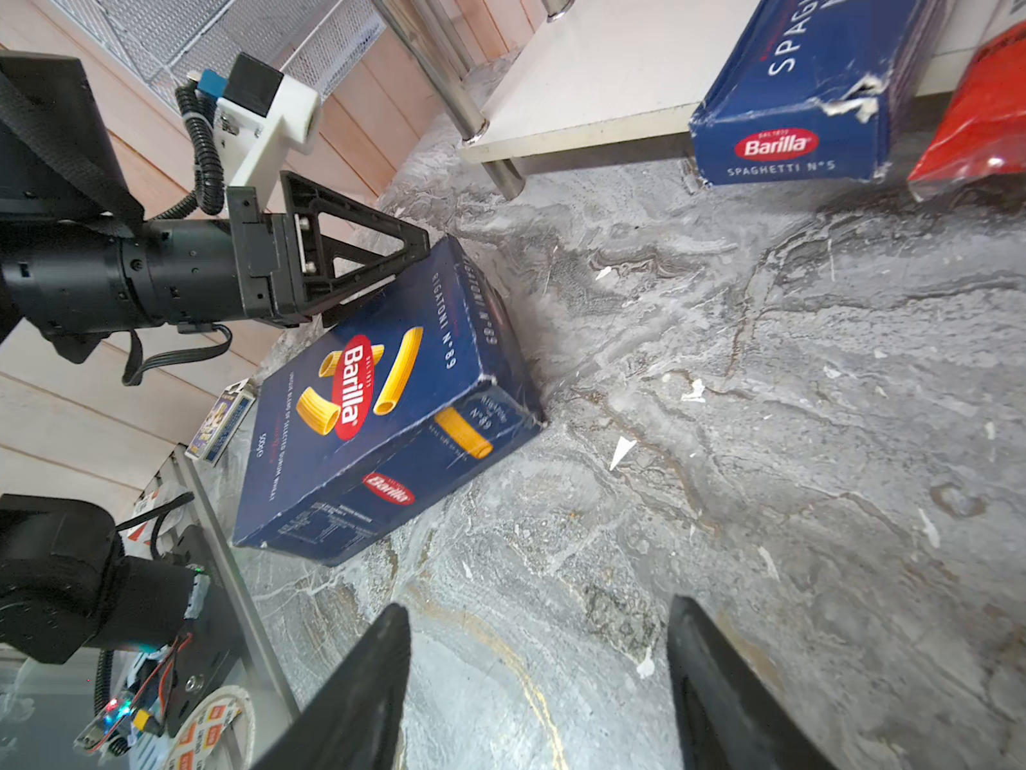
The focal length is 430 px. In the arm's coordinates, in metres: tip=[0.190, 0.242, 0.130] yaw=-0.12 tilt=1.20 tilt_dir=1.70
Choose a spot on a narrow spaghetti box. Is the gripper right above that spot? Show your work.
Narrow spaghetti box: at (404, 403)
Where the gripper would land: (683, 671)
Error right in the image ≈ -0.106 m
Error up in the image ≈ 0.118 m
Image right, in the arm's axes = (cos(yaw), sin(yaw)) = (cos(-0.12), sin(-0.12)) = (0.993, -0.120)
Image up, in the arm's axes = (-sin(yaw), cos(yaw)) = (0.120, 0.993)
Move = error right × image right + error up × image up = -0.106 × (0.993, -0.120) + 0.118 × (0.120, 0.993) = (-0.091, 0.130) m
Goal = tip + move = (0.190, 0.242) + (-0.091, 0.130) = (0.099, 0.372) m
Distance to move = √((-0.091)² + 0.130²) = 0.159 m
Lined up (within 0.02 m)? 0.159 ≥ 0.02, so no
